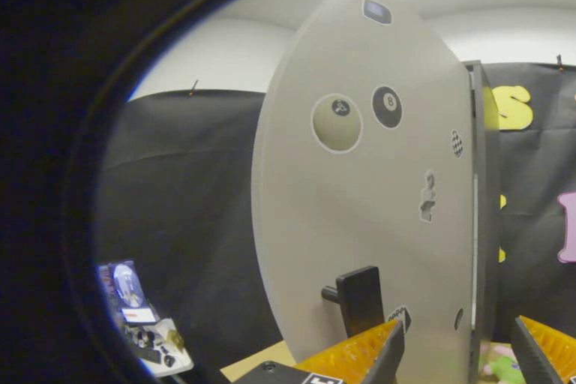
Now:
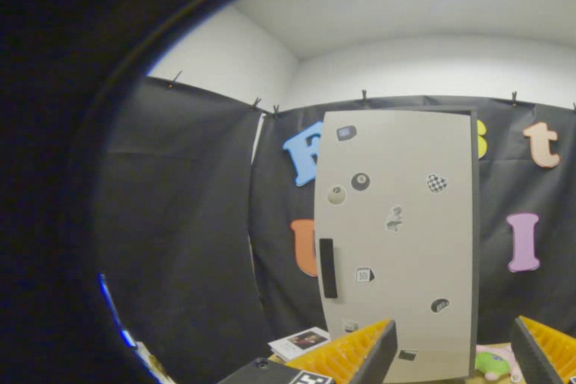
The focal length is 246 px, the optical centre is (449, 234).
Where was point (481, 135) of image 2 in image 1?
[524, 101]
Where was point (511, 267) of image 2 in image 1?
[562, 257]
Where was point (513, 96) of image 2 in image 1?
[558, 59]
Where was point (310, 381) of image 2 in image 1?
on the gripper
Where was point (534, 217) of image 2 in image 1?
out of view
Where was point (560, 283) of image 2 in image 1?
out of view
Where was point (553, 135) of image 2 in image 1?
out of view
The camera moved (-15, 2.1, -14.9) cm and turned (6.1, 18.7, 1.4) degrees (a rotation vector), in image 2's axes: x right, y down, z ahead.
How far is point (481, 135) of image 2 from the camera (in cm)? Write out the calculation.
In image 1: (524, 101)
Lens distortion: too large to triangulate
Depth by eye ≈ 112.2 cm
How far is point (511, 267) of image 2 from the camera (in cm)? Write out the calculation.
In image 1: (562, 257)
Lens distortion: too large to triangulate
Depth by eye ≈ 113.4 cm
